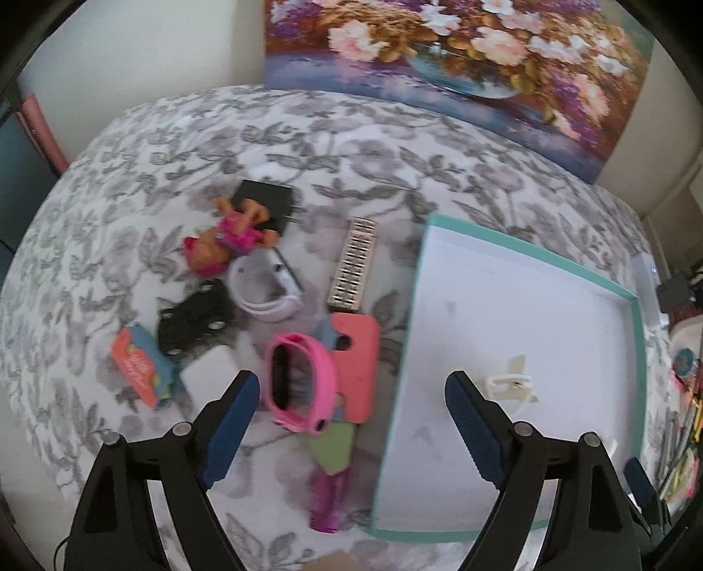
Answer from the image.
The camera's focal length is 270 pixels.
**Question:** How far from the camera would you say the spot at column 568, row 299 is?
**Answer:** 0.205 m.

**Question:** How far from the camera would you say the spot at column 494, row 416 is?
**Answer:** 0.075 m.

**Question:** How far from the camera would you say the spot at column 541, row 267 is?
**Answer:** 0.207 m.

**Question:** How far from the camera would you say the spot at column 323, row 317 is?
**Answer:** 0.196 m.

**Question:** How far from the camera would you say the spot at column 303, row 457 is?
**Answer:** 0.158 m.

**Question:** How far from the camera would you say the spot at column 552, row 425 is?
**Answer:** 0.162 m.

